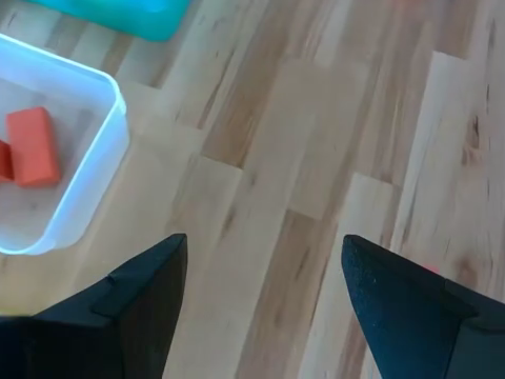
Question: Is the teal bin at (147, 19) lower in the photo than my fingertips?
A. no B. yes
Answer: A. no

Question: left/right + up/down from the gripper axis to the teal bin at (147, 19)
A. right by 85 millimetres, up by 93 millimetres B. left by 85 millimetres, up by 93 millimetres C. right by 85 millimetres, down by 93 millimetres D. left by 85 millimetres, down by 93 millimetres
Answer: B. left by 85 millimetres, up by 93 millimetres

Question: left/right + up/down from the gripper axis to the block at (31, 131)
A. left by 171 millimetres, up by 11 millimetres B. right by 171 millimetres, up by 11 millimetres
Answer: A. left by 171 millimetres, up by 11 millimetres

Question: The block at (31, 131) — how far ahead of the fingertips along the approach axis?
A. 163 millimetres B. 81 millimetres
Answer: A. 163 millimetres

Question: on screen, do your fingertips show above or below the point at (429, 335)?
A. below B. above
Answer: B. above

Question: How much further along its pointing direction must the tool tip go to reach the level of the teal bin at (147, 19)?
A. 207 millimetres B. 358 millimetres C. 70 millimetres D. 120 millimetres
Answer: A. 207 millimetres

